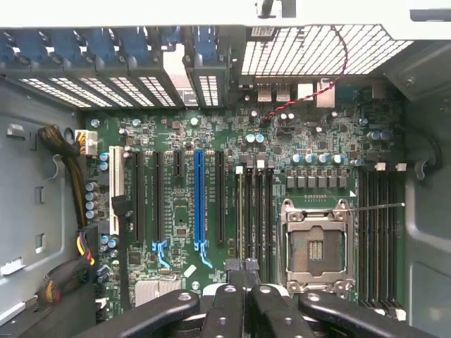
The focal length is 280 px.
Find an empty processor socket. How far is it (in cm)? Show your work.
Location: (315, 243)
Edge pixels: (316, 209), (317, 285)
Apparent size = sqrt((317 - 316)^2 + (285 - 209)^2) = 76 px
True size ≈ 7.6 cm
Depth = focal length * true size / apparent size = 280 * 7.6 / 76 = 28.0 cm
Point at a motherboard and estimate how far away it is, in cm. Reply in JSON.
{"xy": [183, 210], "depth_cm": 28.0}
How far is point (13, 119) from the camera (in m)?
0.193
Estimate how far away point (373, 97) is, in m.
0.256
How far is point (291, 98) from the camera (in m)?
0.272
